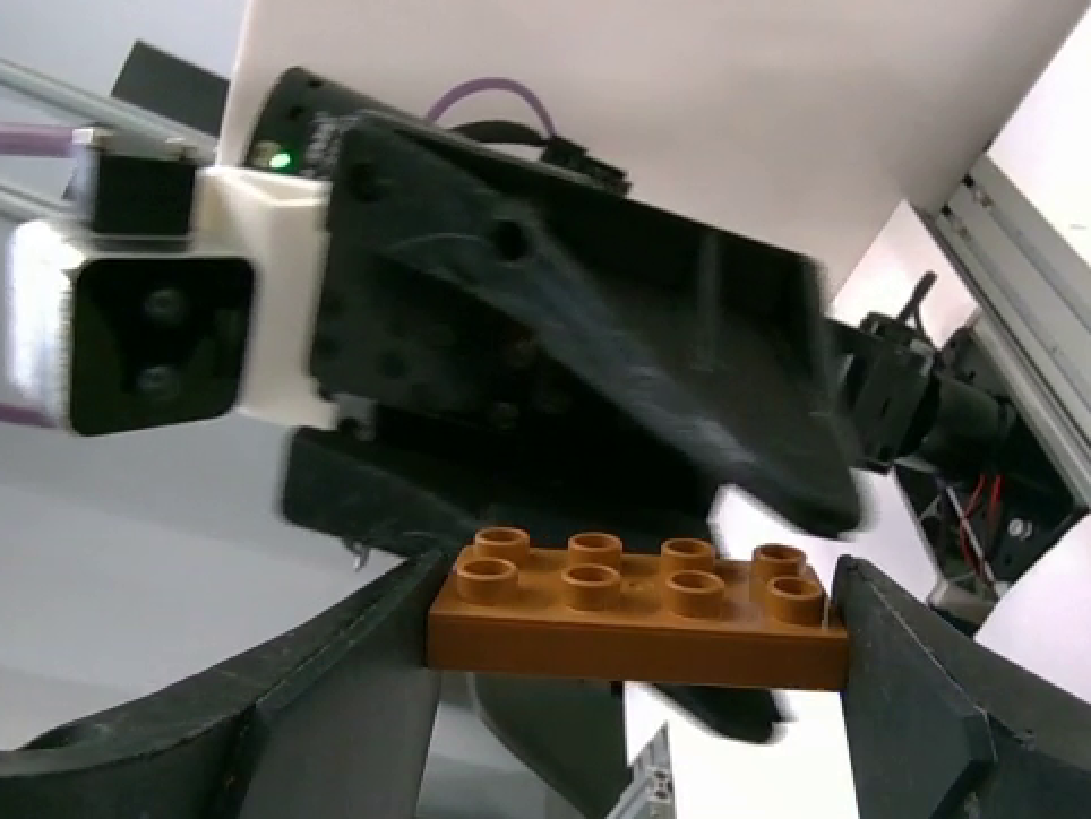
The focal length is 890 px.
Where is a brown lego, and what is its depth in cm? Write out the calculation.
Position in the image: (598, 611)
Edge pixels: (441, 596), (836, 621)
Apparent span = √((836 − 441)² + (621 − 596)²) = 396 px
Actual span ≈ 6.0 cm
Depth = focal length × actual span / apparent span = 890 × 6.0 / 396 = 13.5 cm
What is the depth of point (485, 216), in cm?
16.9
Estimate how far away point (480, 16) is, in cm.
66.9
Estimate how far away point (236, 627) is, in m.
2.94
